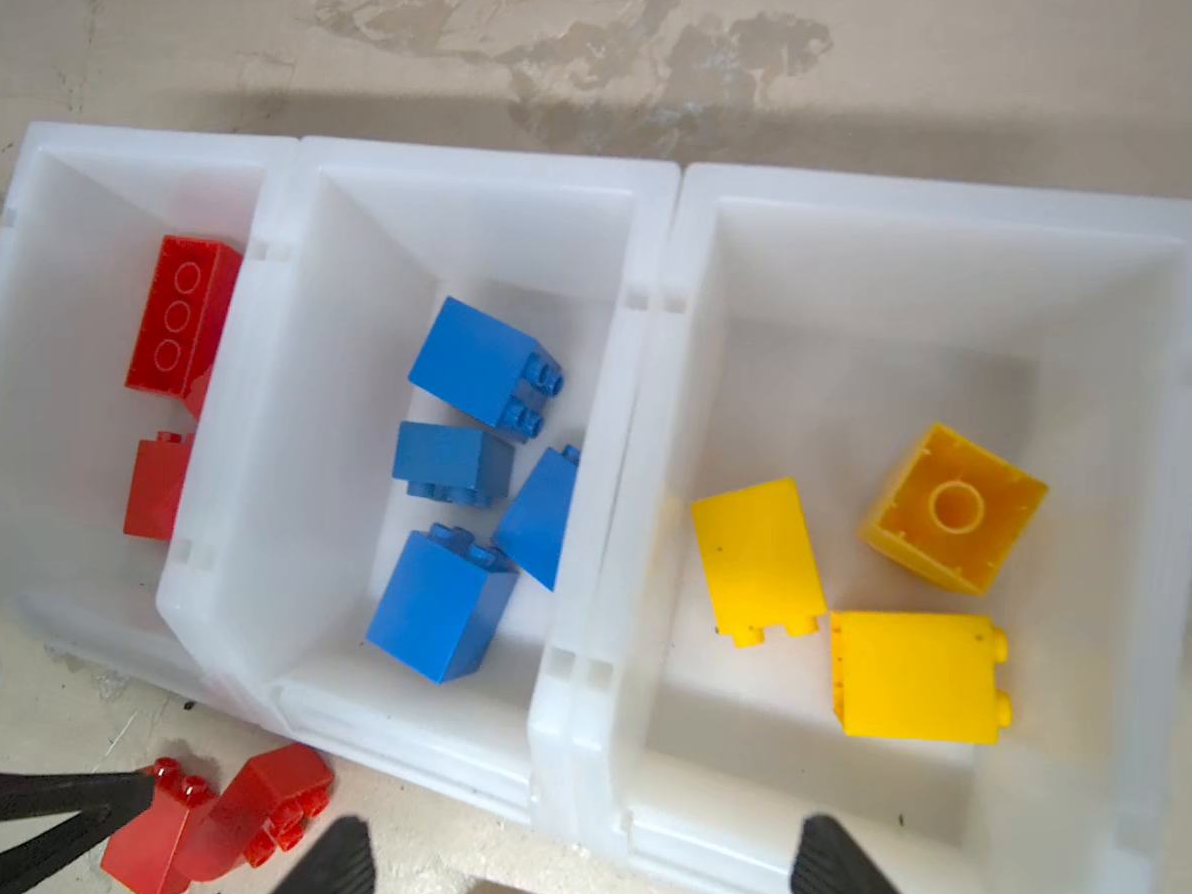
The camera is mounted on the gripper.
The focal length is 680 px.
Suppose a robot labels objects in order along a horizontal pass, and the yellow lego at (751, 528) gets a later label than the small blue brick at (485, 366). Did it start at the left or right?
Left.
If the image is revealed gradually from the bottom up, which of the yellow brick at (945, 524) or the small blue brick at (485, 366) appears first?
The yellow brick.
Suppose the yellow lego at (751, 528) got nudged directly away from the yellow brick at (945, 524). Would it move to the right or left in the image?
Left.
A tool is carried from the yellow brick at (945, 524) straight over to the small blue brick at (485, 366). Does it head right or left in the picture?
Left.
